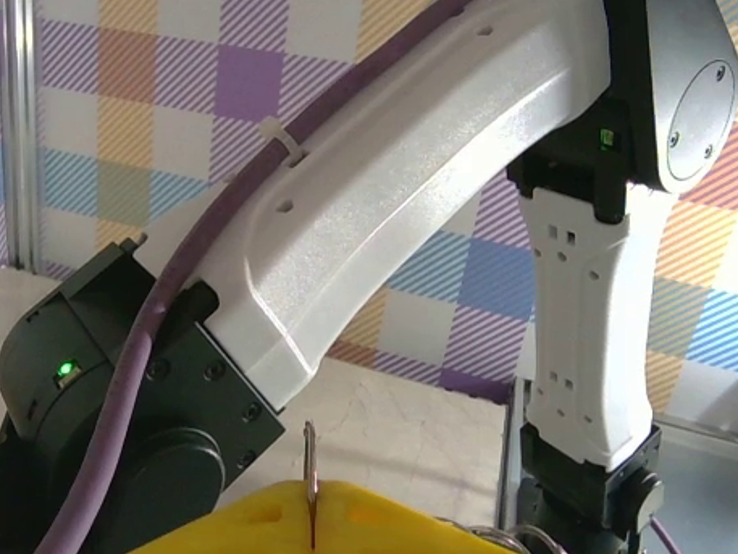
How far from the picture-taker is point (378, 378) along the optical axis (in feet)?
2.470

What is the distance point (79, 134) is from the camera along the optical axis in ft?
2.828

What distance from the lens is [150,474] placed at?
0.159 m

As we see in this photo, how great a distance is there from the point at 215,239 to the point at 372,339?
2.199ft

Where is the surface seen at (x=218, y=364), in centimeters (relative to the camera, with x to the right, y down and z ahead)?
(-4.2, 2.4, 17.5)

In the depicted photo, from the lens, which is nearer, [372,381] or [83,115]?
[372,381]

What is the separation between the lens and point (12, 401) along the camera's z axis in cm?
18.9

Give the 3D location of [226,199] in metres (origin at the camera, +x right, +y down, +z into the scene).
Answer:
(-0.043, -0.024, 0.190)

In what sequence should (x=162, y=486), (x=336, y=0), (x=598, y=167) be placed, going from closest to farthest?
1. (x=162, y=486)
2. (x=598, y=167)
3. (x=336, y=0)

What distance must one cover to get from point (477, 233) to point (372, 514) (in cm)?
71.1

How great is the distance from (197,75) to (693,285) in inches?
25.11

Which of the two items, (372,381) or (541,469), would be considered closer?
(541,469)

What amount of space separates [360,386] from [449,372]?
157 mm

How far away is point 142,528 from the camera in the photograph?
0.162 metres

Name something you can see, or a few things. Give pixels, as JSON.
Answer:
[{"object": "keyring", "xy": [310, 457]}]

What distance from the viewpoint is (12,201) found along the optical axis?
0.884m

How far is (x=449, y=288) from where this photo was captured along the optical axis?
2.635ft

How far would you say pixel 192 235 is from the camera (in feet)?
0.605
